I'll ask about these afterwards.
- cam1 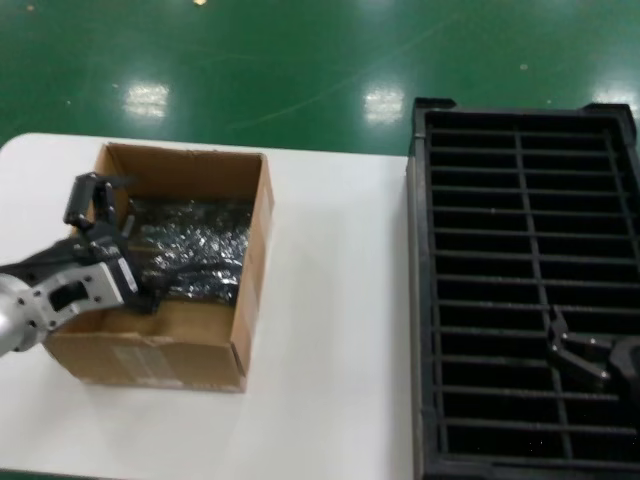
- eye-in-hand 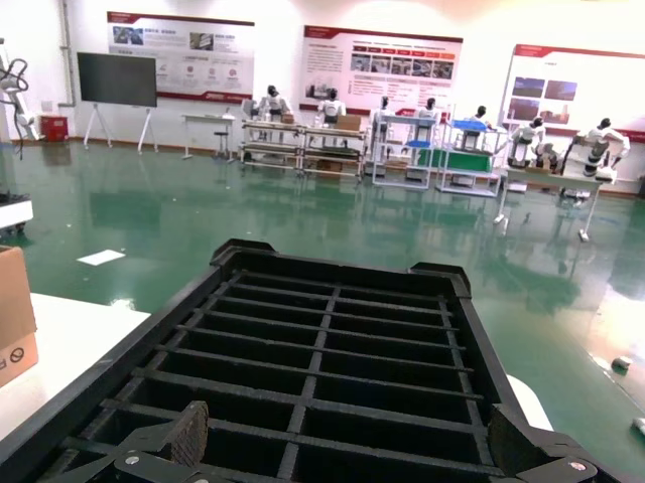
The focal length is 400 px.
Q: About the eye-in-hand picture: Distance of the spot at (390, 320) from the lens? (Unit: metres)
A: roughly 0.46 meters
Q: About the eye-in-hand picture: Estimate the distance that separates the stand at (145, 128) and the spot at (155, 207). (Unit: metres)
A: roughly 3.18 meters
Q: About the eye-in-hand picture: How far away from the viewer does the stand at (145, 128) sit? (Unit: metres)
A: roughly 6.36 meters
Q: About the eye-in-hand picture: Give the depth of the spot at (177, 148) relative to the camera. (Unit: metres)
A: roughly 6.49 meters
